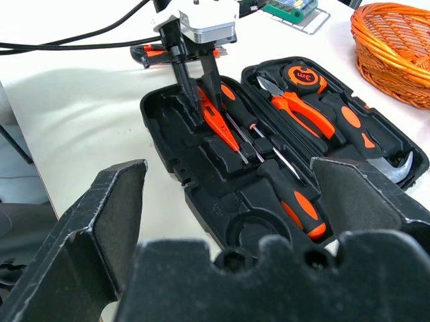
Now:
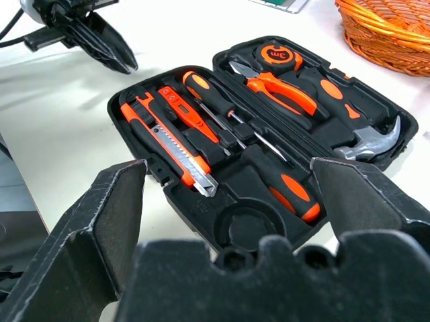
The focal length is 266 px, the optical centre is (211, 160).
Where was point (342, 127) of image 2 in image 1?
[356, 155]
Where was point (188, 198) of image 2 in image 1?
[206, 201]
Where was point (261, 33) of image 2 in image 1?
[287, 50]
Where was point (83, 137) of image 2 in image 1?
[111, 128]
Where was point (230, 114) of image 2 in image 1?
[251, 127]
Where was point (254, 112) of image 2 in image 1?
[275, 128]
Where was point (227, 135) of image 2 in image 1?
[247, 146]
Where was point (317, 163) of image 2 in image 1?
on the gripper
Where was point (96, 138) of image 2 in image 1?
[123, 131]
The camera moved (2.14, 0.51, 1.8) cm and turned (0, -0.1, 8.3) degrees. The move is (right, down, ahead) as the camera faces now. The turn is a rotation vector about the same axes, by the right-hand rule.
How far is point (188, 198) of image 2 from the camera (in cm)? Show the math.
In image 1: (206, 201)
Lens distortion: small
Without the rotation = (206, 201) rotated by (0, 0.1, -8.3) degrees = (212, 201)
Parallax in x = 212 - 188 = 24 px
Pixels from centre = 212 - 211 = 1 px
Depth = (focal length * move right - pixels from centre * move ahead) / parallax = (266 * 2.14 - 1 * 1.8) / 24 = (569.24 - 1.8) / 24 = 567.44 / 24 = 23.6 cm
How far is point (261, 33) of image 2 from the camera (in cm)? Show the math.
In image 1: (287, 50)
Lens distortion: small
Without the rotation = (287, 50) rotated by (0, 0.1, -8.3) degrees = (271, 40)
Parallax in x = 271 - 261 = 10 px
Pixels from centre = 271 - 211 = 60 px
Depth = (focal length * move right - pixels from centre * move ahead) / parallax = (266 * 2.14 - 60 * 1.8) / 10 = (569.24 - 108) / 10 = 461.24 / 10 = 46.1 cm
